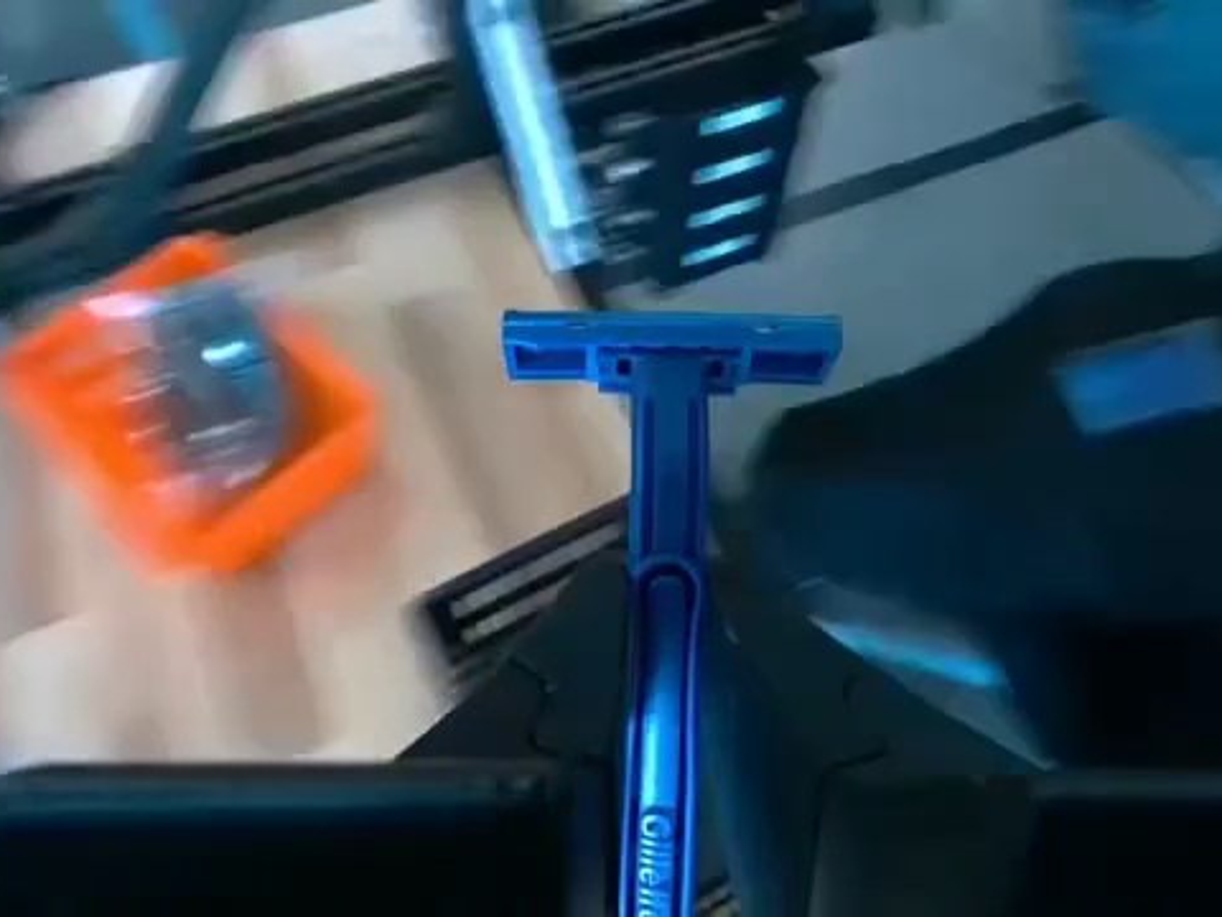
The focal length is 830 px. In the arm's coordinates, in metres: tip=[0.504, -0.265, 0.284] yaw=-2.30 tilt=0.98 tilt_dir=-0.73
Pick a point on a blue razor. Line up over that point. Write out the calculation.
Blue razor: pixel (660, 436)
Going straight down, the gripper lands at: (659, 610)
Error right in the picture ≈ -0.001 m
Error up in the picture ≈ 0.012 m
Picture right, in the arm's axes = (cos(yaw), sin(yaw)) = (cos(-2.30), sin(-2.30)) = (-0.666, -0.746)
Picture up, in the arm's axes = (-sin(yaw), cos(yaw)) = (0.746, -0.666)
Move = error right × picture right + error up × picture up = -0.001 × (-0.666, -0.746) + 0.012 × (0.746, -0.666) = (0.010, -0.007) m
New position = tip + move = (0.504, -0.265) + (0.010, -0.007) = (0.514, -0.272) m
Length of the move = √(0.010² + (-0.007)²) = 0.012 m
Lined up before moving (within 0.02 m)? 0.012 < 0.02, so yes
